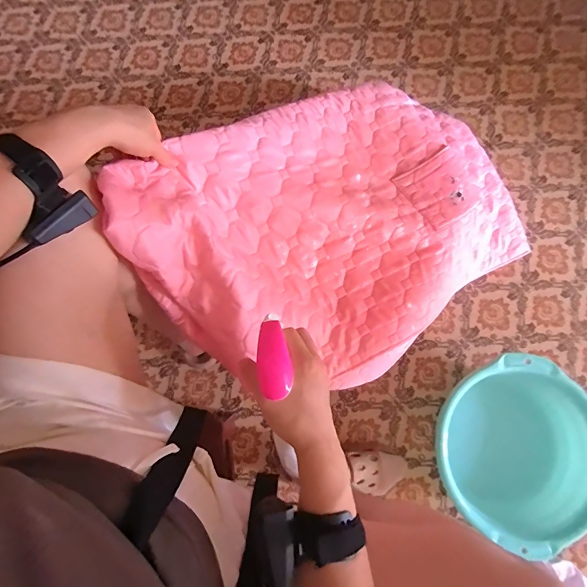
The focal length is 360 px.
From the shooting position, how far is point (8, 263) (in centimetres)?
36.7

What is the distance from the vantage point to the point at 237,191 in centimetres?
54.7

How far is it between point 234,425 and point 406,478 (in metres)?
0.366

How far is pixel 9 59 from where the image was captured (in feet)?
3.039

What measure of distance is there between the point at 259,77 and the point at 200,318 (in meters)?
0.710

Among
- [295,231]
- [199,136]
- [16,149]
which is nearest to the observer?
[16,149]

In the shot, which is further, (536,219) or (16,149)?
(536,219)

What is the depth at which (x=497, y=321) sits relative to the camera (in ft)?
2.645

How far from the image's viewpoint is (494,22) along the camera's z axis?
0.283m

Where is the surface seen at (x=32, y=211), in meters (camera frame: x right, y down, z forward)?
(-0.252, -0.079, 0.346)

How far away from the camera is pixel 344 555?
0.309 meters

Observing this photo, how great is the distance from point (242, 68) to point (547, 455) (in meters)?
1.116

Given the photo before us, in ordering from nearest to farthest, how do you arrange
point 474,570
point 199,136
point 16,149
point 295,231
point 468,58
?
point 468,58
point 16,149
point 474,570
point 199,136
point 295,231

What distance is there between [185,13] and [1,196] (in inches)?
36.36

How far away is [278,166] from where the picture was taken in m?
0.577

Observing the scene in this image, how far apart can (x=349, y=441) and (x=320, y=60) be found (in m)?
0.937

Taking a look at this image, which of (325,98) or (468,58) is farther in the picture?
(325,98)

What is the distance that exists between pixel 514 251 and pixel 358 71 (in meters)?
0.598

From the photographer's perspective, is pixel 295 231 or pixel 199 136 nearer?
pixel 199 136

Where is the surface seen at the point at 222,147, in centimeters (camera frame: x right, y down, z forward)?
(-10.5, -21.6, 52.9)

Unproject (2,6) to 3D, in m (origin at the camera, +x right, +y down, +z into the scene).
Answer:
(-0.783, -0.773, 0.964)

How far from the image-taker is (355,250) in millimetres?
640

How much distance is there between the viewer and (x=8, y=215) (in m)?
0.328
